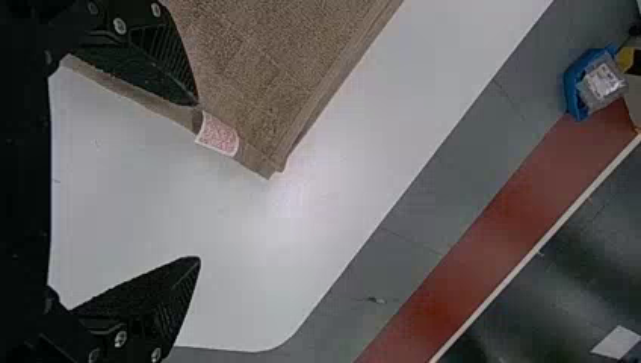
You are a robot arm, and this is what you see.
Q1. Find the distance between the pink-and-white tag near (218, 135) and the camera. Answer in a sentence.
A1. The estimated depth of the pink-and-white tag near (218, 135) from the camera is 20.6cm.

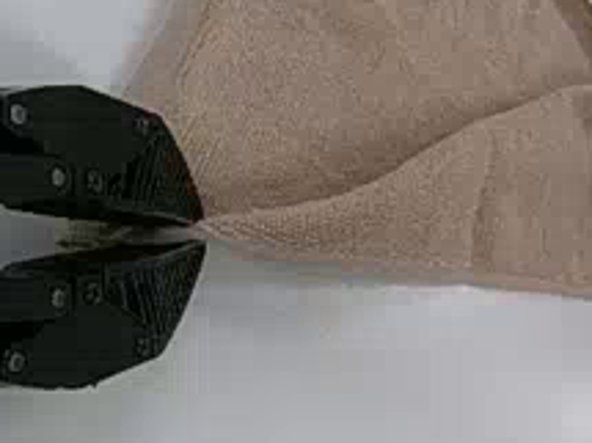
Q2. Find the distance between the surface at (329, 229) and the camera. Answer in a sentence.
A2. The estimated depth of the surface at (329, 229) from the camera is 24.2cm.

